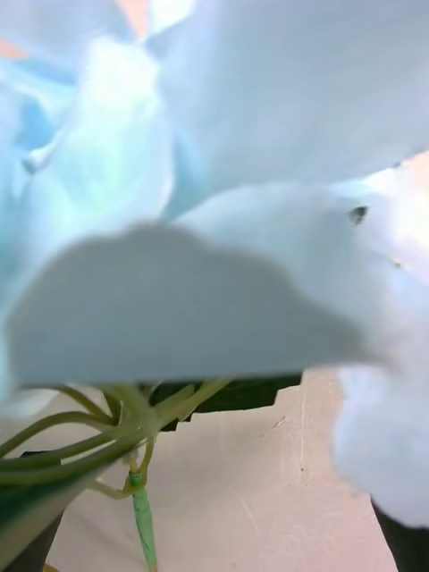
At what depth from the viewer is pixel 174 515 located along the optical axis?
0.481ft

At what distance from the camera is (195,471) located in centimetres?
14.3

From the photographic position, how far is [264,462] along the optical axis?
143 mm

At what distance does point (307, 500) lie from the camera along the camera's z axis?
0.483 ft

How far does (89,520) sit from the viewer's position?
5.74 inches

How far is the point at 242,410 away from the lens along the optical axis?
0.457ft

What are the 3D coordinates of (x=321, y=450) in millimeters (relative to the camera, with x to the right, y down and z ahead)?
(46, 67, 143)

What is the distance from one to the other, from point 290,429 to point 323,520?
0.046 meters

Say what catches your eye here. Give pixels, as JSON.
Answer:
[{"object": "pale petals", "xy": [222, 179]}, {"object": "green stems", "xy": [134, 438]}]

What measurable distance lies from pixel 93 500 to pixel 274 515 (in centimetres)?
7.6

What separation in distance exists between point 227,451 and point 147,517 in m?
0.045

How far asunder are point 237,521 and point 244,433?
0.135 ft

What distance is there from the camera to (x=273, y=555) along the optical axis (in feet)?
0.496

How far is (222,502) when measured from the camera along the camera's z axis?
0.146 m

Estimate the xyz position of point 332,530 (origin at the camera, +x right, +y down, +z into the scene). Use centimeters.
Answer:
(5.3, 10.5, 15.0)
